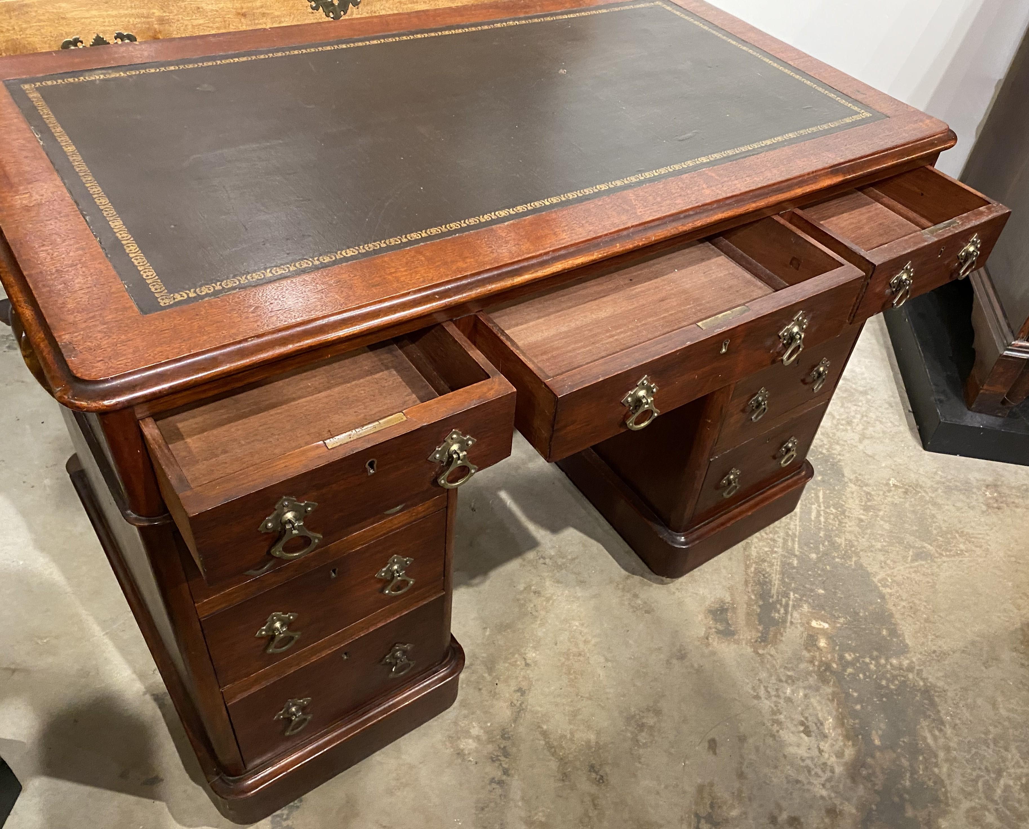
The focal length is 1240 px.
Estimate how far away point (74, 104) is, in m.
1.553
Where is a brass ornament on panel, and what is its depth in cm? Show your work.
Position in the image: (98, 40)
Edges: (61, 44), (135, 37)
Apparent span = sqrt((135 - 61)^2 + (44 - 37)^2) = 74 px
Actual span ≈ 10.3 cm
Depth = focal length * actual span / apparent span = 1240 * 10.3 / 74 = 172.6 cm
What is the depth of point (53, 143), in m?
1.479
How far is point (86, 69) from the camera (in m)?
1.622
